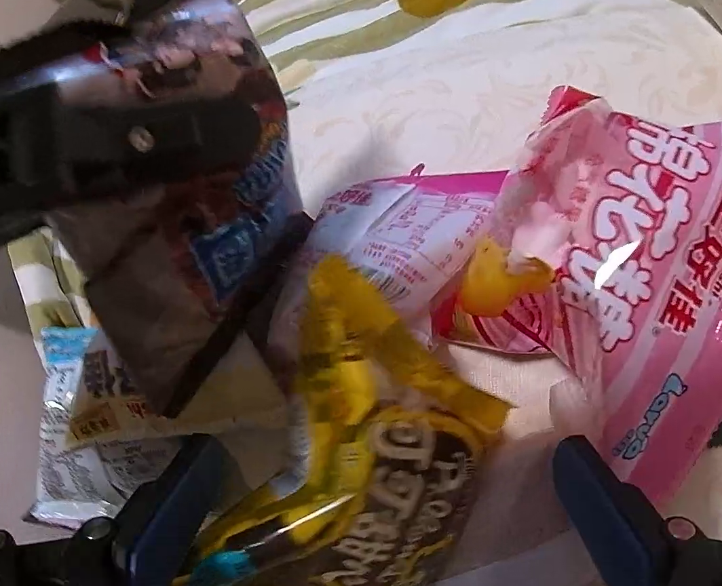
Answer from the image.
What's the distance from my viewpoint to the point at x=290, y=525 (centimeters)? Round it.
9 centimeters

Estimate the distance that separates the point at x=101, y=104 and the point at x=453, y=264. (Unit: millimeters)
108 millimeters

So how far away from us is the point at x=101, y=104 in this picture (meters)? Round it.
0.07 meters

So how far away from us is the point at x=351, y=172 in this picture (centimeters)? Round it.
20 centimeters

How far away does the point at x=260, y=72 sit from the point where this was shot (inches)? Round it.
4 inches

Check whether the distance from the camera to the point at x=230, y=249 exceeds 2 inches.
yes

